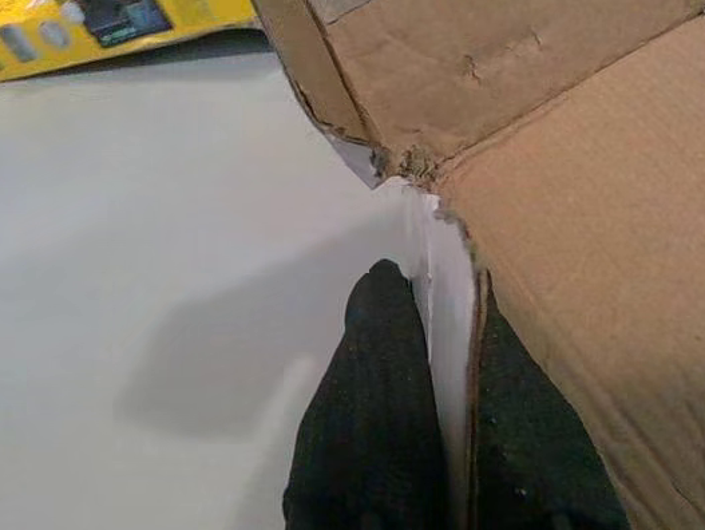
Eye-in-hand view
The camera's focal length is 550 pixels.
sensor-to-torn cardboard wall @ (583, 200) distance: 4.8 inches
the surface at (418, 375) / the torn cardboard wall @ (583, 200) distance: 2.8 inches
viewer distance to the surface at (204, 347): 6.0 inches
